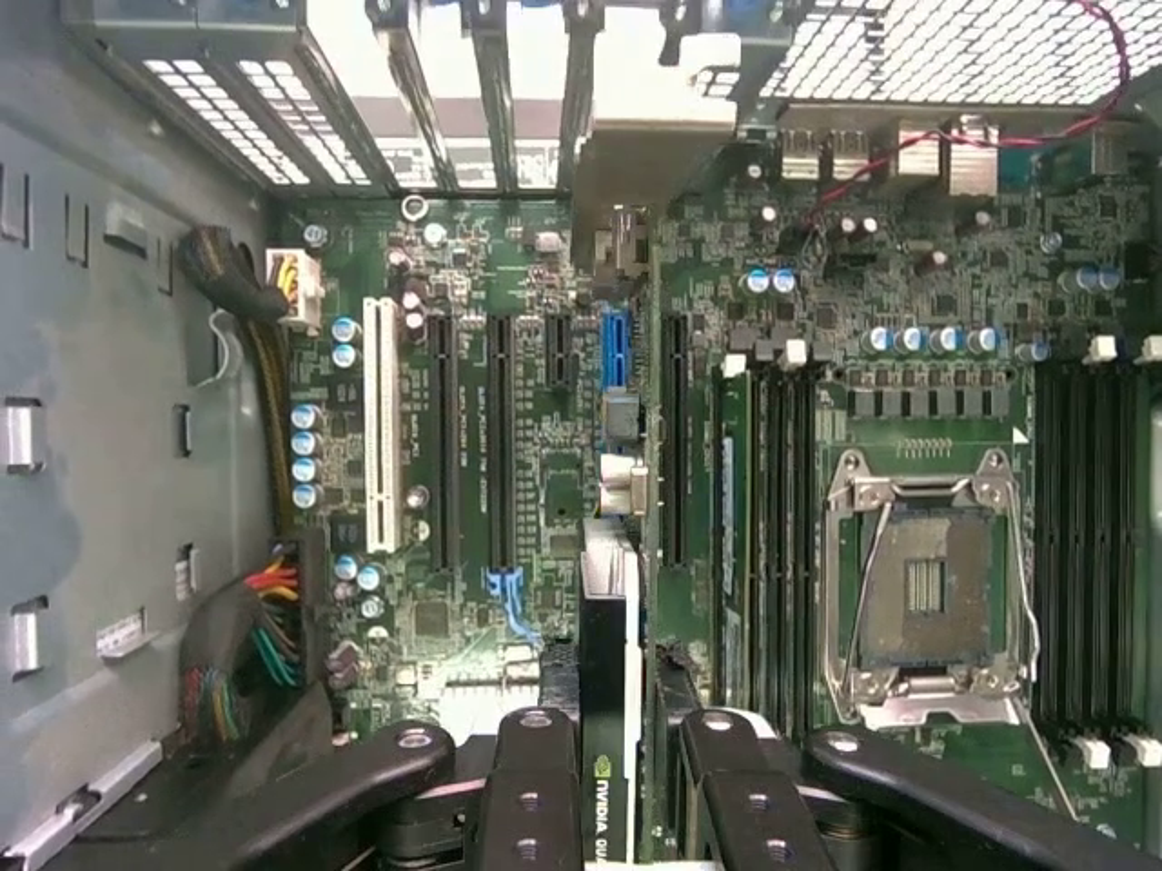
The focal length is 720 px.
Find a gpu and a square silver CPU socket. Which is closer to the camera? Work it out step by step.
Gpu: at (609, 724), depth: about 12.8 cm
Square silver CPU socket: at (926, 590), depth: about 26.5 cm
Depths: 12.8 < 26.5
Answer: gpu
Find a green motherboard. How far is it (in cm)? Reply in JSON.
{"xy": [543, 489], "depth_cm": 25.7}
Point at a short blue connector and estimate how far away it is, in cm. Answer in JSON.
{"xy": [614, 354], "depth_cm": 24.9}
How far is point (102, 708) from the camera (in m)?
0.154
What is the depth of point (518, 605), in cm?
23.8
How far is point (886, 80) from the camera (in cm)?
20.9
